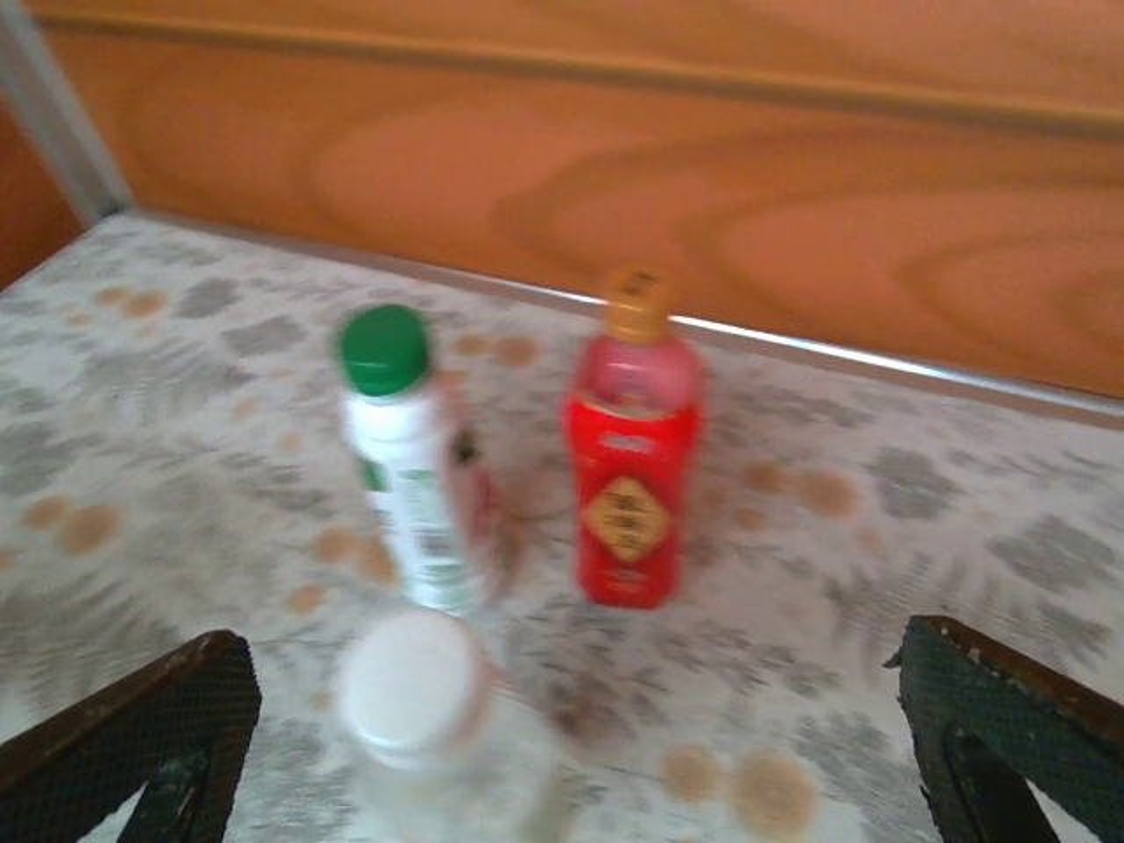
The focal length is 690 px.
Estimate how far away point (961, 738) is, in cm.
8.2
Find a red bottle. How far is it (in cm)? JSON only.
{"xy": [634, 404], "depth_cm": 28.1}
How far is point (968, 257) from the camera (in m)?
0.48
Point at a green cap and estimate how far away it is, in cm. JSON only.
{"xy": [383, 343], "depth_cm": 27.4}
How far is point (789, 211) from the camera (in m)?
0.51
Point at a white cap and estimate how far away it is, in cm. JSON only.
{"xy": [415, 677], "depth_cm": 17.0}
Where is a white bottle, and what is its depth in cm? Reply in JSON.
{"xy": [431, 492], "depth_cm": 31.5}
